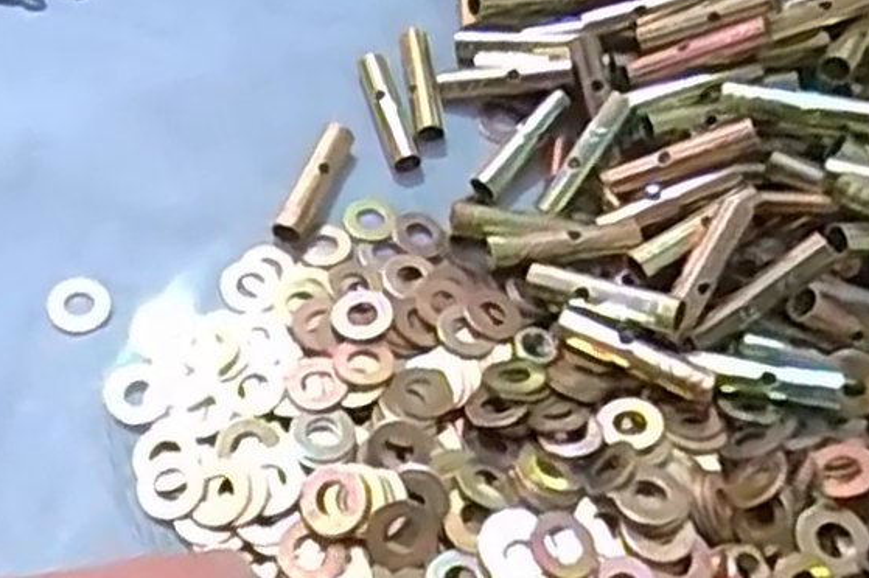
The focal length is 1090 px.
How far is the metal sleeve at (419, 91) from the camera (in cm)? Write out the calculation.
Opposite edges: (412, 26), (432, 142)
Real size ≈ 3.9 cm
Size in the image = √((432 - 412)² + (142 - 26)²) = 118 px
Depth = focal length · real size / size in the image = 1090 · 3.9 / 118 = 36.0 cm
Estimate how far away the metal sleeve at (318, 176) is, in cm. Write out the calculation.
Opposite edges: (347, 127), (283, 242)
Real size ≈ 4.0 cm
Size in the image = √((347 - 283)² + (242 - 127)²) = 132 px
Depth = focal length · real size / size in the image = 1090 · 4.0 / 132 = 33.0 cm
